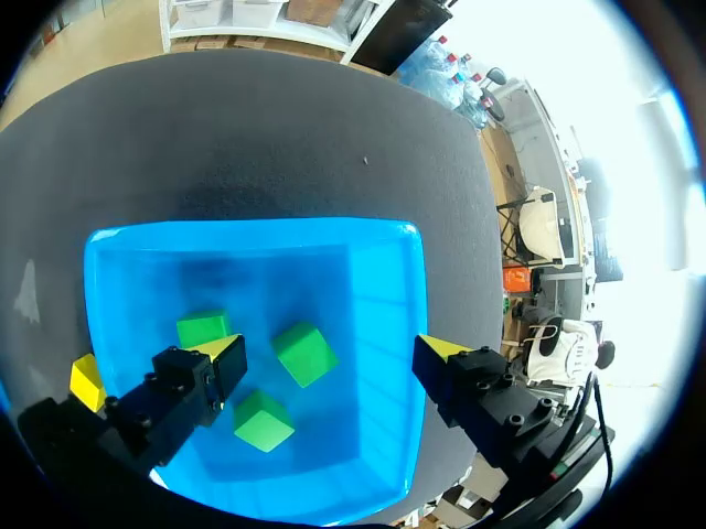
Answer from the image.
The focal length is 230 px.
<question>What's the depth to the spot at pixel [513, 279]? Roughly is fine.</question>
<answer>around 1362 mm</answer>
<question>Find the distance between the spot at pixel [302, 268] and the camera. Roughly is fine.</question>
<answer>around 163 mm</answer>
<question>Is the spot at pixel [381, 149] less than 100 mm out from the lens?</question>
<answer>no</answer>
<question>Tell me the distance from the camera to the spot at pixel [491, 109]. Roughly is fine.</question>
<answer>around 965 mm</answer>
<question>I want the one farther from the camera, the spot at pixel [292, 95] or the spot at pixel [408, 374].</question>
<answer>the spot at pixel [292, 95]</answer>
<question>How far is the spot at pixel [533, 322] from me, looking through this camera? Roughly is fine.</question>
<answer>around 1448 mm</answer>
